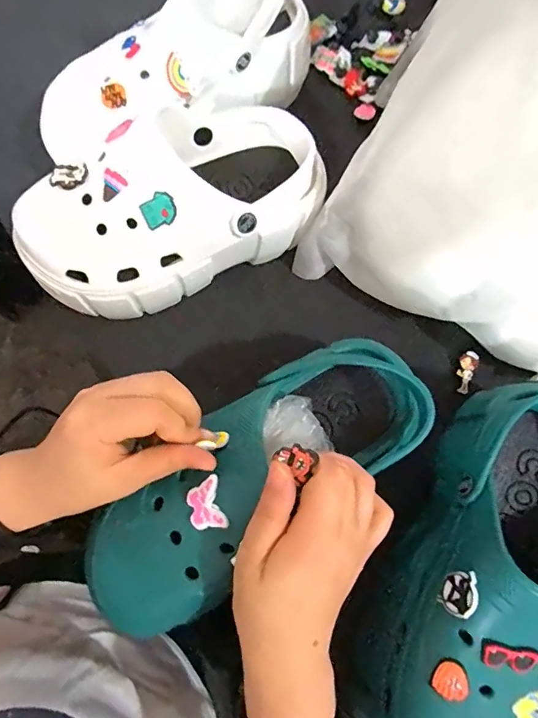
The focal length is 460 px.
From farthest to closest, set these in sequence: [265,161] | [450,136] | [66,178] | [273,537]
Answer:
[265,161]
[66,178]
[450,136]
[273,537]

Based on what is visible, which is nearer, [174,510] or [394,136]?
[174,510]

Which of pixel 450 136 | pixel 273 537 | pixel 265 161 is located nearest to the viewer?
pixel 273 537

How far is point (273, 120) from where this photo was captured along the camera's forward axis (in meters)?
0.395

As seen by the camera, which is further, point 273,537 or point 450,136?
point 450,136

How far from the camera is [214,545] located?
0.875 feet

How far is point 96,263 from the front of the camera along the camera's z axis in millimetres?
354

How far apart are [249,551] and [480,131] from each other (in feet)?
0.956

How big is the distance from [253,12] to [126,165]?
0.152 metres

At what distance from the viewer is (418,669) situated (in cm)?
26.4

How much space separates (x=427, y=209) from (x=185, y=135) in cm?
19.2

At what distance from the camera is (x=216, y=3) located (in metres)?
0.364

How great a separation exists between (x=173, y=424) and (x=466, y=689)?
0.225 metres

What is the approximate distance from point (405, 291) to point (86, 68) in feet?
1.015

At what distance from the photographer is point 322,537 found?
23.0 cm

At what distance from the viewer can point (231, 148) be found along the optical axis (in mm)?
395

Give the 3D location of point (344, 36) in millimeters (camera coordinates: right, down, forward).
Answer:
(77, -328, 514)

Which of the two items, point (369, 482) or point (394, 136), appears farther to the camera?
point (394, 136)

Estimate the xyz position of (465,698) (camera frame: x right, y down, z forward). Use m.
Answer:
(0.112, 0.195, 0.251)

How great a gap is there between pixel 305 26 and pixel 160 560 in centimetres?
45.2

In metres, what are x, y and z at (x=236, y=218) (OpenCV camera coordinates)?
(-0.026, -0.104, 0.360)

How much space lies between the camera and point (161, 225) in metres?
0.354

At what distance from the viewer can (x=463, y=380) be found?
0.406 meters
